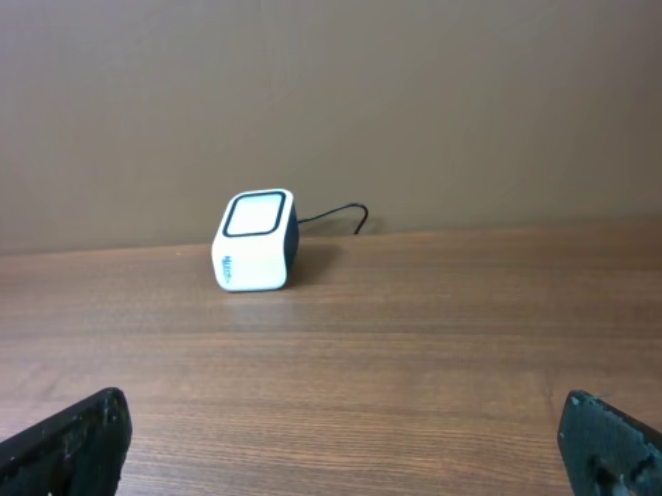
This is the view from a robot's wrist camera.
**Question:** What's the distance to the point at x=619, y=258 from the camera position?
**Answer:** ~47.5cm

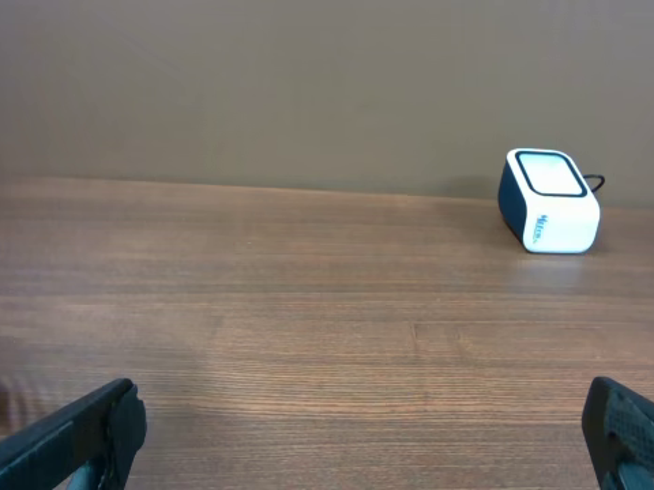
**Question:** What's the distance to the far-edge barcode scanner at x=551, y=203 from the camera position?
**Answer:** ~47.0cm

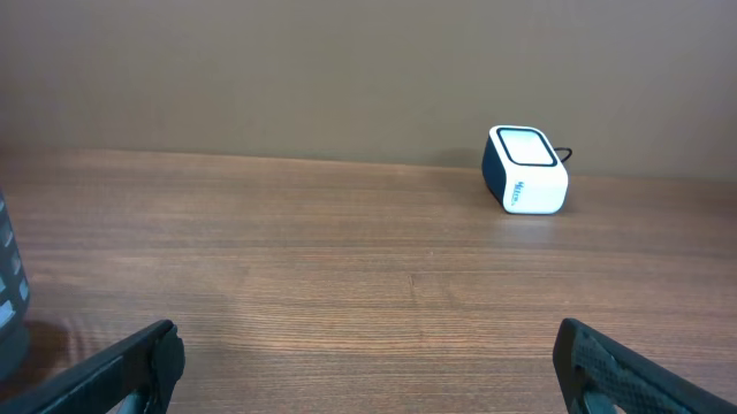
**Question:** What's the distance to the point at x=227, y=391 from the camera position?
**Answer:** ~26.0cm

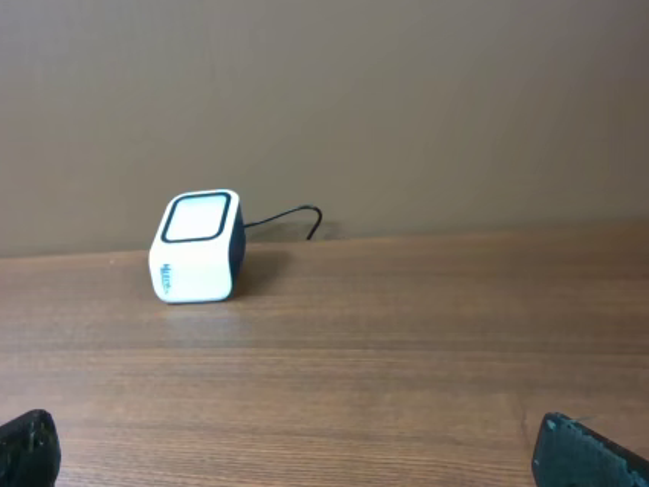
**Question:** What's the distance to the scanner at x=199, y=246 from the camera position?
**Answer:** ~51.0cm

